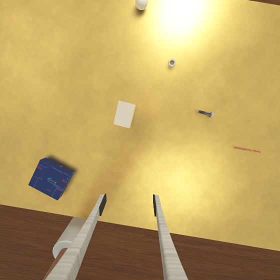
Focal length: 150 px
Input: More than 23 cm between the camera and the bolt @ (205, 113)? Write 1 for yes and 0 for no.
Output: 1
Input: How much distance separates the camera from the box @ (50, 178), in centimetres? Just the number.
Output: 41.1
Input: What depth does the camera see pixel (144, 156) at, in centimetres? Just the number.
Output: 41.6
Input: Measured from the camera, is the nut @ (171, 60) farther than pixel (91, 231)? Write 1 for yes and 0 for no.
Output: 1
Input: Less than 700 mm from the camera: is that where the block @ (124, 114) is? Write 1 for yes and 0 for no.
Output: 1
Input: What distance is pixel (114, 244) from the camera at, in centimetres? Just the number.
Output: 118.8
